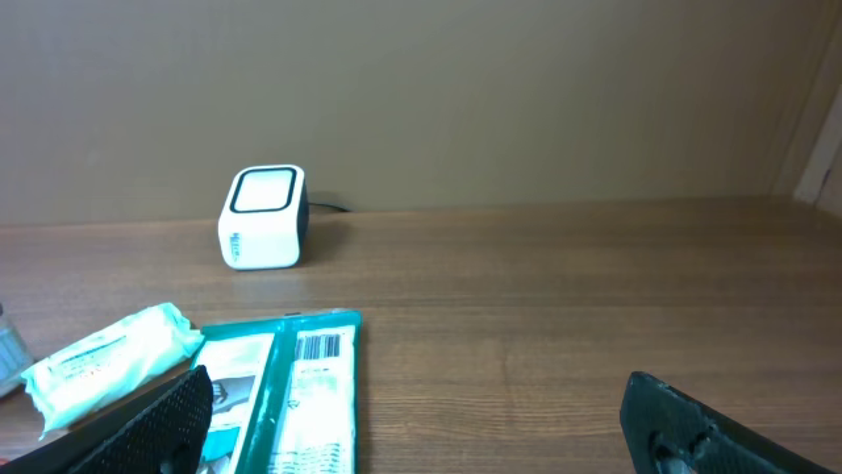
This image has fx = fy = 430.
Q: In the camera image, which side of the green packet is the gripper on: left or right?
A: right
Q: Are the robot's fingers to the left of the pale pouch? Yes or no?
A: no
